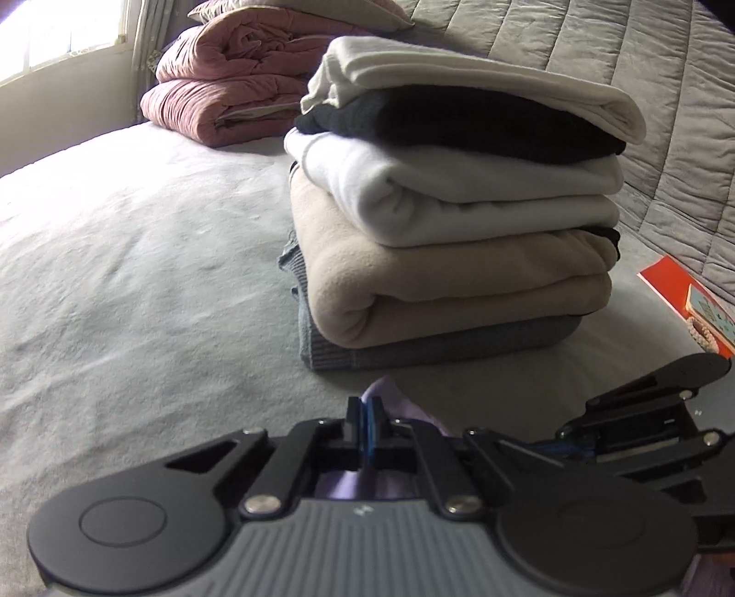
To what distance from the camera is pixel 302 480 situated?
0.071m

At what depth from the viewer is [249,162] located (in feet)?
1.507

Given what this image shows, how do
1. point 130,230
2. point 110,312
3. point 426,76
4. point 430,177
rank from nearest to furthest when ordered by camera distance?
point 426,76 < point 430,177 < point 110,312 < point 130,230

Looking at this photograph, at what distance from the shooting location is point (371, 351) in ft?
0.602

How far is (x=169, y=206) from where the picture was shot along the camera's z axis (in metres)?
0.326

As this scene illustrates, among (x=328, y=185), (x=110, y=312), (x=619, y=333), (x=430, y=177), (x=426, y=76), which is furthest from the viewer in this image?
(x=619, y=333)

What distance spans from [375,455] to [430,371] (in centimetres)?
10.5

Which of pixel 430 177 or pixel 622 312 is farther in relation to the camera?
pixel 622 312

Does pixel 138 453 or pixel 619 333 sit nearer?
pixel 138 453

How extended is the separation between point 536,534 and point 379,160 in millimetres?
125

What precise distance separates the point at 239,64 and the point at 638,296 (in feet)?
2.521

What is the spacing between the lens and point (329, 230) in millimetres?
167

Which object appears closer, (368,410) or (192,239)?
(368,410)

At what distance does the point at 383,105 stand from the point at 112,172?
1.906 ft

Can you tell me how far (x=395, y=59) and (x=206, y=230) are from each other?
0.247 metres

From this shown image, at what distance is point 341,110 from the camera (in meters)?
0.128

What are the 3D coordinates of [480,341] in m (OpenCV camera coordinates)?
(0.069, 0.011, 0.193)

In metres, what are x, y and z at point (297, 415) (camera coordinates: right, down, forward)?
(-0.032, 0.045, 0.163)

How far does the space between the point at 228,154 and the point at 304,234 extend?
43.3 centimetres

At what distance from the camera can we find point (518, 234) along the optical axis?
0.159m

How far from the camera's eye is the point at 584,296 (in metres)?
0.182

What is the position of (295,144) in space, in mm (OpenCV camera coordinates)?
(-44, -117, 200)

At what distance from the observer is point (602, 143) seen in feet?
0.433
